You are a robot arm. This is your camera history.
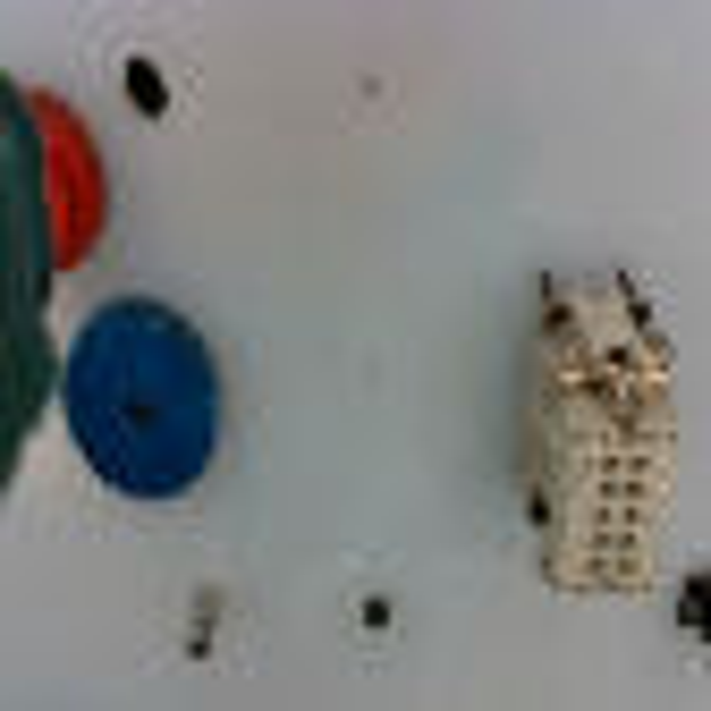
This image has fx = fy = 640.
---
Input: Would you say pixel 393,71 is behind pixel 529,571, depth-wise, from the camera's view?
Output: No
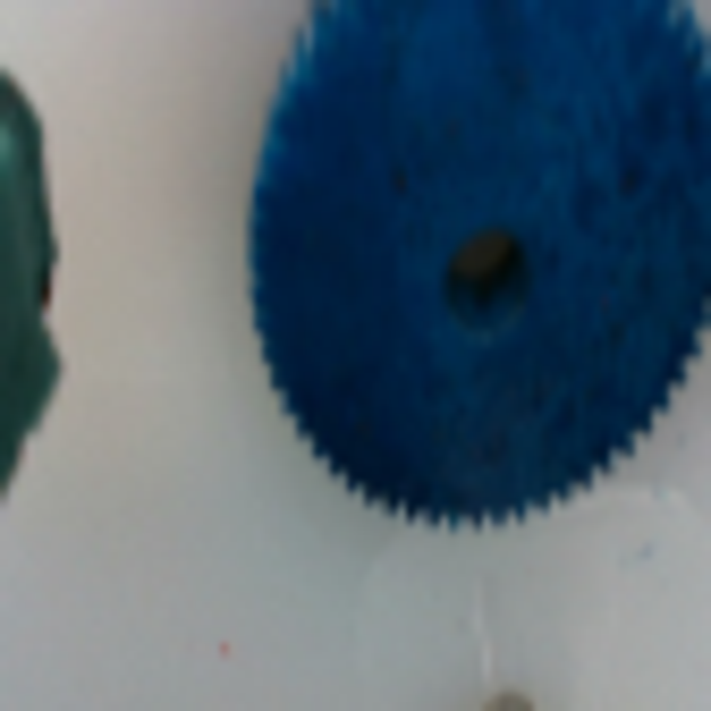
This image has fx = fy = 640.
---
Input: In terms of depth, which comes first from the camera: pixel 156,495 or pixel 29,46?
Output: Pixel 29,46
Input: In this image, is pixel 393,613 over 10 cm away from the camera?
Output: Yes
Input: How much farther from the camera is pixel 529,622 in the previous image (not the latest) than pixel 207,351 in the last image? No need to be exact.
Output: 6 cm
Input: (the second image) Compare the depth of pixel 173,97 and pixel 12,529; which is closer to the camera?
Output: Pixel 173,97
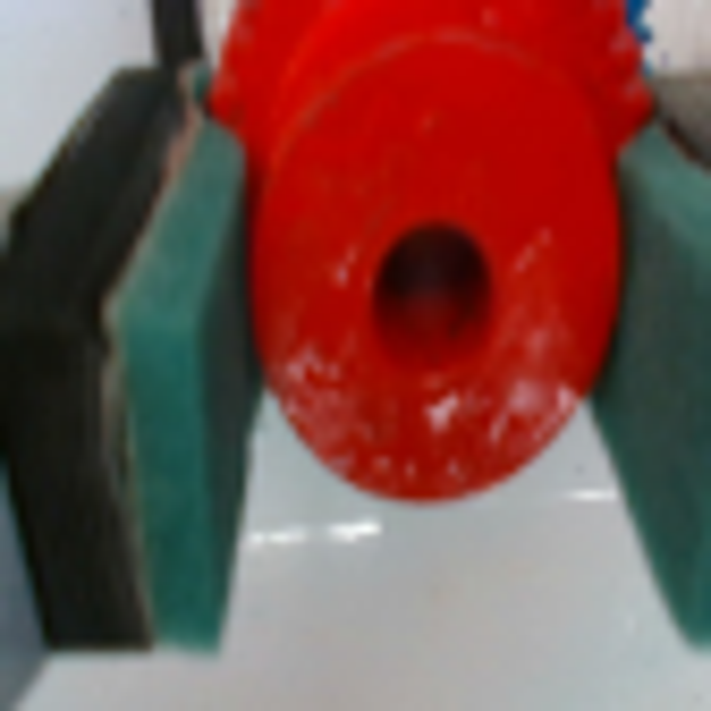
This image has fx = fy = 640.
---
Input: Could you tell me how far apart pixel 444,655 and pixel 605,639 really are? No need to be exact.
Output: 9 cm
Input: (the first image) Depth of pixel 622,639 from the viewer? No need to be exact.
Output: 27 cm
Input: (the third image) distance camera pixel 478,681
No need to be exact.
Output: 33 cm
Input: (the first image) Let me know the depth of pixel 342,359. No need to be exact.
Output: 26 cm
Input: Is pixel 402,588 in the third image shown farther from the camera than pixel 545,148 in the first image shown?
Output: Yes
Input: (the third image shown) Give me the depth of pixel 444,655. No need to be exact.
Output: 32 cm
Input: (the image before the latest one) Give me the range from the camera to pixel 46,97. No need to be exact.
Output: 20 cm
